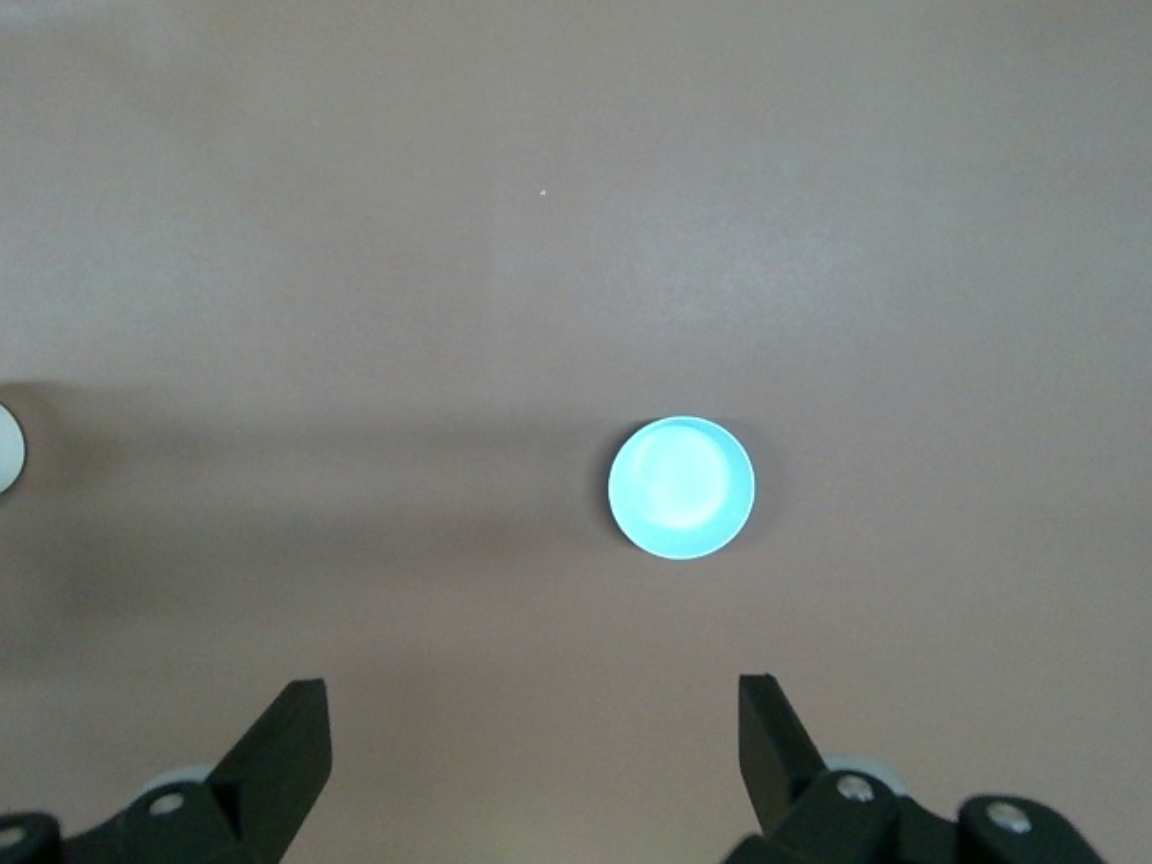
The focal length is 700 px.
The blue bowl near x=681, y=481 is approximately 4.8 inches in width.
The distance from the camera to the blue bowl near x=681, y=481 is 23.9 inches.
